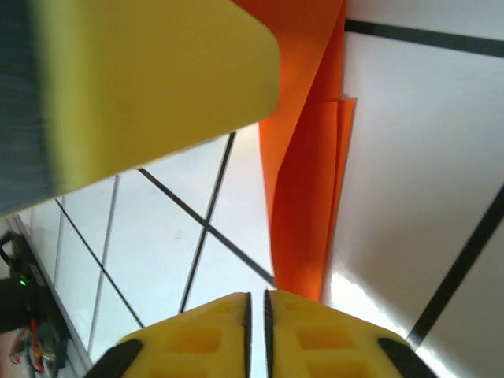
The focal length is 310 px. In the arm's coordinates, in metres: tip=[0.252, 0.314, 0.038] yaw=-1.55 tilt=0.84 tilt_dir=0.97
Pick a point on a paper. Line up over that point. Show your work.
Paper: pixel (307, 205)
Going straight down, the gripper lands at: (314, 282)
Error right in the picture ≈ -0.002 m
Error up in the picture ≈ 0.029 m
Picture right, in the arm's axes = (cos(yaw), sin(yaw)) = (cos(-1.55), sin(-1.55)) = (0.021, -1.000)
Picture up, in the arm's axes = (-sin(yaw), cos(yaw)) = (1.000, 0.021)
Move = error right × picture right + error up × picture up = -0.002 × (0.021, -1.000) + 0.029 × (1.000, 0.021) = (0.029, 0.003) m
New position = tip + move = (0.252, 0.314) + (0.029, 0.003) = (0.281, 0.317) m
Distance to move = √(0.029² + 0.003²) = 0.029 m
Lined up already (within 0.02 m)? 0.029 ≥ 0.02, so no
